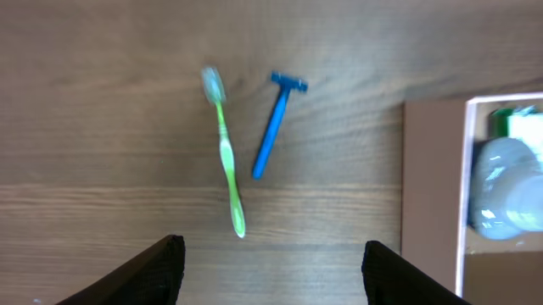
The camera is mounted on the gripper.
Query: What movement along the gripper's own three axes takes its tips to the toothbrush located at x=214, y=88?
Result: 0.057 m left, 0.010 m up and 0.204 m forward
